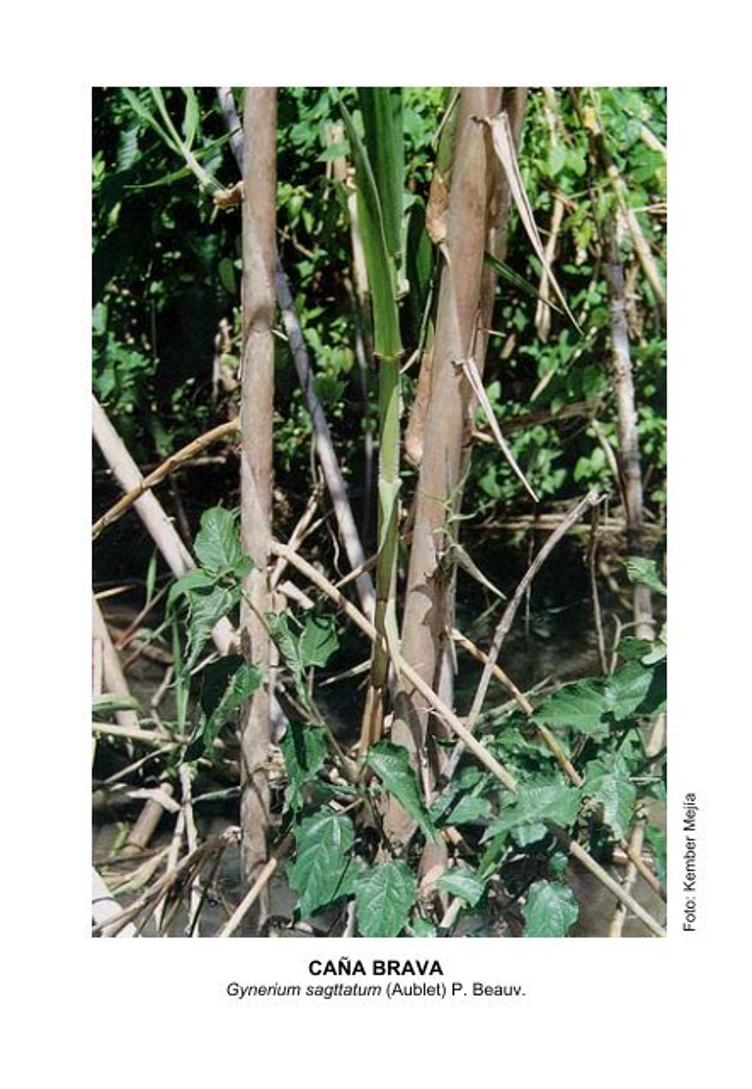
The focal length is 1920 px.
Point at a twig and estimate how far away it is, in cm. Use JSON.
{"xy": [310, 393], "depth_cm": 263.6}
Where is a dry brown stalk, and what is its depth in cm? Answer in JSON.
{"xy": [254, 468], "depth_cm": 235.0}
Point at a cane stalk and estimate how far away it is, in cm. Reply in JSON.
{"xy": [387, 353], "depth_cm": 228.1}
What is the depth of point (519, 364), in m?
3.87
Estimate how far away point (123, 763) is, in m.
3.18
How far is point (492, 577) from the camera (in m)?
3.80
